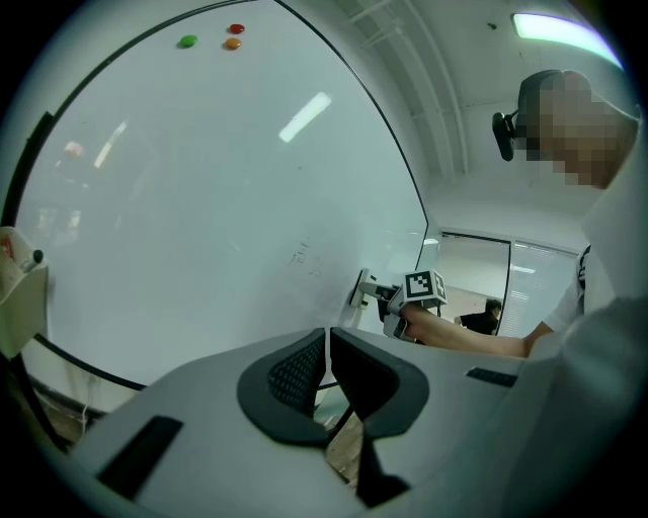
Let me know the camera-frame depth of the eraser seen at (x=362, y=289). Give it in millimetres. 376 mm.
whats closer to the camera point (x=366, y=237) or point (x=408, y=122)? Point (x=366, y=237).
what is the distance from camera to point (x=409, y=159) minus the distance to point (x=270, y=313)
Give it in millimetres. 1185 mm.
